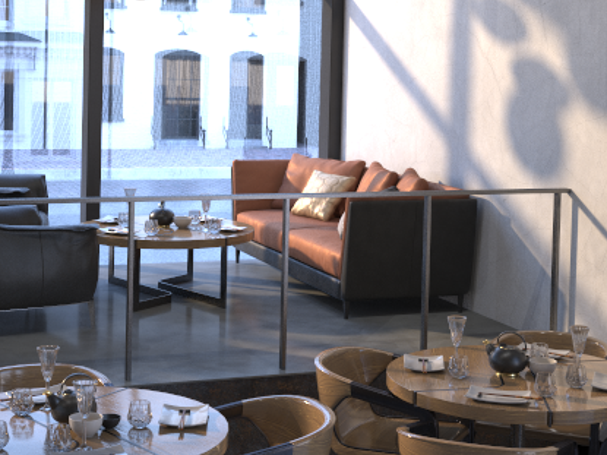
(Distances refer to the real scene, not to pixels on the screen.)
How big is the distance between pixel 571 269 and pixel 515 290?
602mm

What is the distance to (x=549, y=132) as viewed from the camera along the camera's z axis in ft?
23.0

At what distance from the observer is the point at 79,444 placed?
4.46 metres

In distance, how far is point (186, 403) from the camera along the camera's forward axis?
4985mm

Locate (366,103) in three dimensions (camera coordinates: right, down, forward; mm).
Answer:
(453, -894, 9282)

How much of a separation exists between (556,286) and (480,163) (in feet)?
3.72

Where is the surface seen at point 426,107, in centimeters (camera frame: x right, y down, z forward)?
(80, -78, 839)

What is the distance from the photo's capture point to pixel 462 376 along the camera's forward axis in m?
5.43

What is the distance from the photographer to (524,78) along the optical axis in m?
7.24

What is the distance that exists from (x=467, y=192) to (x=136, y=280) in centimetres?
213

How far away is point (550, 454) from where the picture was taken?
4605mm

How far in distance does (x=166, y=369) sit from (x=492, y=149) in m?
2.45

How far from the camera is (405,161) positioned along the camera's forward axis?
8.70m

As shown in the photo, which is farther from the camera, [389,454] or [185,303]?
[185,303]

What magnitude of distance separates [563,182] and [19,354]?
2950mm

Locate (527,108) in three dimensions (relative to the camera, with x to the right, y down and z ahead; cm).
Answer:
(125, -66, 722)

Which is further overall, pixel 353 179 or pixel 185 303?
pixel 353 179

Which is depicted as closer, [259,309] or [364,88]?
[259,309]

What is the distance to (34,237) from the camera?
6.90 m

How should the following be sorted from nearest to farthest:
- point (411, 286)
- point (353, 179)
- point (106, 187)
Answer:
1. point (411, 286)
2. point (353, 179)
3. point (106, 187)

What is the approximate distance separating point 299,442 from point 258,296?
3.60m

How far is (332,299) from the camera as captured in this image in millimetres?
8181

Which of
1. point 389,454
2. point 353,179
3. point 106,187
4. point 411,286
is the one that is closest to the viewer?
point 389,454
